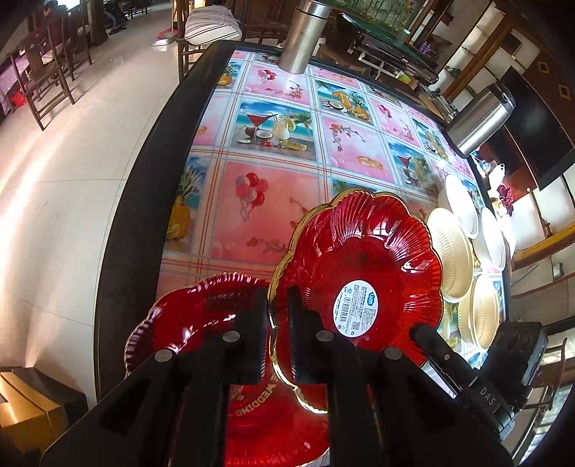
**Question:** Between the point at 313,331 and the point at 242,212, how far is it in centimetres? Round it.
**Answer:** Looks like 19 cm.

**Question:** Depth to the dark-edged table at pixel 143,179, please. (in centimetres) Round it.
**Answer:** It's about 24 cm away.

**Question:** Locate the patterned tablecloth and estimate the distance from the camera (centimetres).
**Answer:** 272,143, 30 cm

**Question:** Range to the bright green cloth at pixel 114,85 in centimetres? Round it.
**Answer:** I'd need a view that shows the bright green cloth, and this one doesn't.

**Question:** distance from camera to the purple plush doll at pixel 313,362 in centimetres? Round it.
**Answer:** I can't answer that: there isn't a purple plush doll in the photo.

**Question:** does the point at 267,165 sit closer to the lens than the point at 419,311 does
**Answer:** No.

